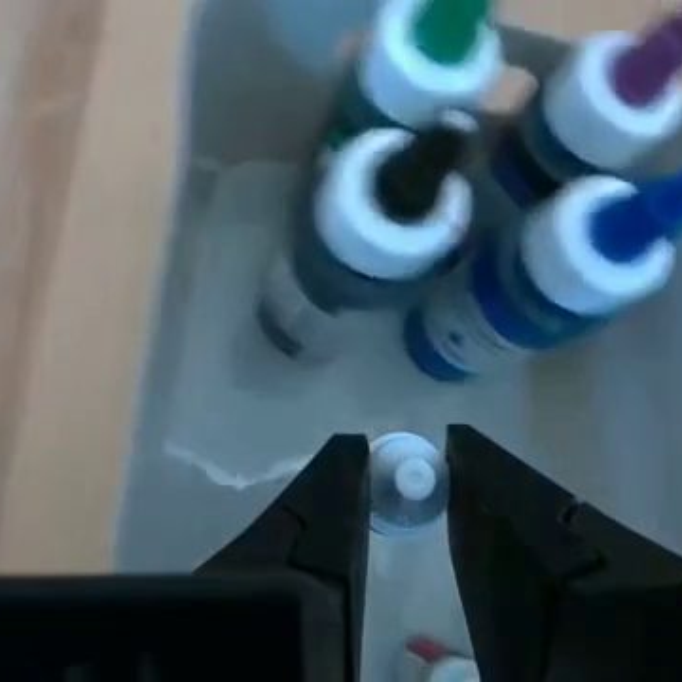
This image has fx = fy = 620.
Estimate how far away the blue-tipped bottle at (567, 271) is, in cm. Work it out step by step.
Physical size ~ 2.9 cm
Edge pixels: (532, 212), (598, 323)
Size in the image = sqrt((598 - 532)**2 + (323 - 212)**2) = 129 px
Distance = focal length * physical size / size in the image = 620 * 2.9 / 129 = 13.9 cm
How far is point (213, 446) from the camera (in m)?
0.194
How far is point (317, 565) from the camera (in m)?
0.060
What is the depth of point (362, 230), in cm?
12.1
